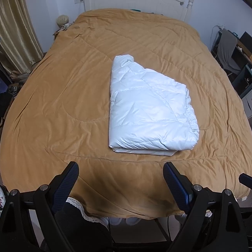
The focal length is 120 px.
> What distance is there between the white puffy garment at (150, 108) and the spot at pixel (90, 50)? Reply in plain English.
The distance of the white puffy garment at (150, 108) from the spot at pixel (90, 50) is about 629 mm.
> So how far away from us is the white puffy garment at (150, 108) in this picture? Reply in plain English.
The depth of the white puffy garment at (150, 108) is 363 mm.
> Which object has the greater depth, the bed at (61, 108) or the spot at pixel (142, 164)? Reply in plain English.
Between the bed at (61, 108) and the spot at pixel (142, 164), the object deeper in the scene is the bed at (61, 108).
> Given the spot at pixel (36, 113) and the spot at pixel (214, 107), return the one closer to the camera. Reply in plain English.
Of the spot at pixel (214, 107) and the spot at pixel (36, 113), the one nearer the lens is the spot at pixel (36, 113).
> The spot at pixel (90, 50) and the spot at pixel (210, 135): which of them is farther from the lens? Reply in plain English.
Of the two, the spot at pixel (90, 50) and the spot at pixel (210, 135), the farther is the spot at pixel (90, 50).
